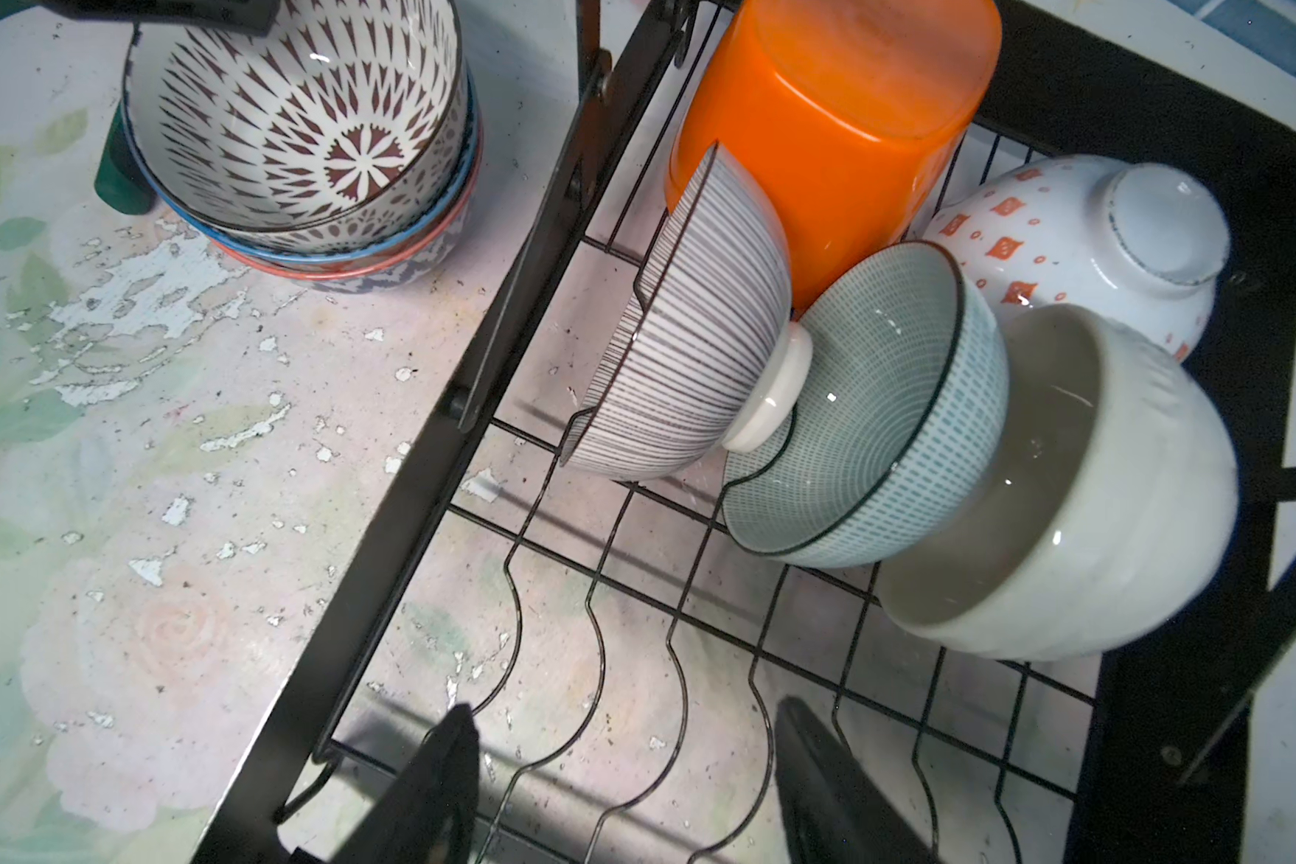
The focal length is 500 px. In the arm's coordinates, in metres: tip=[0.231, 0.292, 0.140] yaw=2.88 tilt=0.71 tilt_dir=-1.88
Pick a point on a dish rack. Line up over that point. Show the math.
Dish rack: pixel (1151, 798)
Going straight down, the gripper lands at: (603, 639)
Gap right in the image ≈ 0.195 m
Gap up in the image ≈ -0.048 m
Image right, in the arm's axes = (cos(yaw), sin(yaw)) = (cos(2.88), sin(2.88)) = (-0.966, 0.259)
Image up, in the arm's axes = (-sin(yaw), cos(yaw)) = (-0.259, -0.966)
Move = gap right × image right + gap up × image up = 0.195 × (-0.966, 0.259) + (-0.048) × (-0.259, -0.966) = (-0.176, 0.097) m
Target = tip + move = (0.231, 0.292) + (-0.176, 0.097) = (0.055, 0.389) m
Length of the move = √((-0.176)² + 0.097²) = 0.201 m
Lined up before the move (within 0.02 m)? 0.201 ≥ 0.02, so no
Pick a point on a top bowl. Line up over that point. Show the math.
Top bowl: pixel (295, 134)
Going straight down, the gripper lands at: (603, 639)
Gap right in the image ≈ -0.131 m
Gap up in the image ≈ 0.197 m
Image right, in the arm's axes = (cos(yaw), sin(yaw)) = (cos(2.88), sin(2.88)) = (-0.966, 0.259)
Image up, in the arm's axes = (-sin(yaw), cos(yaw)) = (-0.259, -0.966)
Move = gap right × image right + gap up × image up = -0.131 × (-0.966, 0.259) + 0.197 × (-0.259, -0.966) = (0.076, -0.224) m
Target = tip + move = (0.231, 0.292) + (0.076, -0.224) = (0.307, 0.068) m
Length of the move = √(0.076² + (-0.224)²) = 0.237 m
Lined up before the move (within 0.02 m)? 0.237 ≥ 0.02, so no
